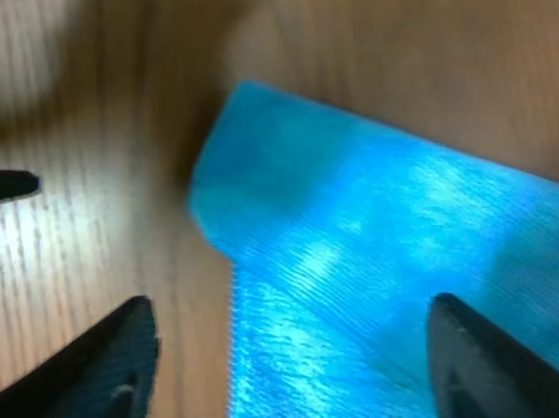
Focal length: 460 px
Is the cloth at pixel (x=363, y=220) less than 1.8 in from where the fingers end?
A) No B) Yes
A
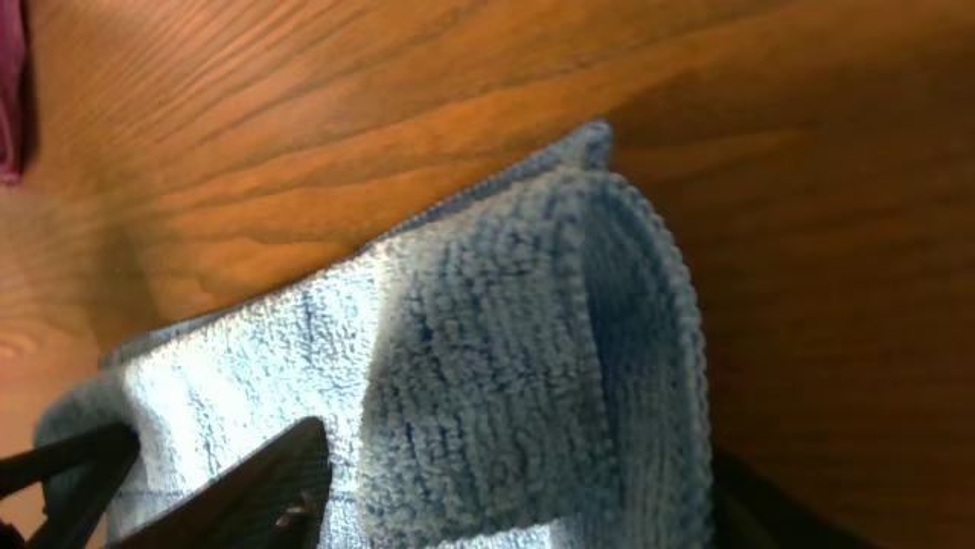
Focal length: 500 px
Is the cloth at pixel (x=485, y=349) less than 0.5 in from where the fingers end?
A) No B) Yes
A
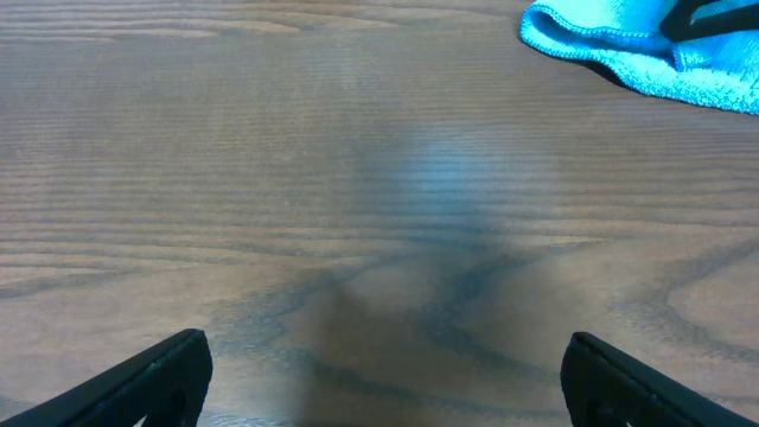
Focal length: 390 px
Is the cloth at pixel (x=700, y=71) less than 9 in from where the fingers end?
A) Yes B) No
B
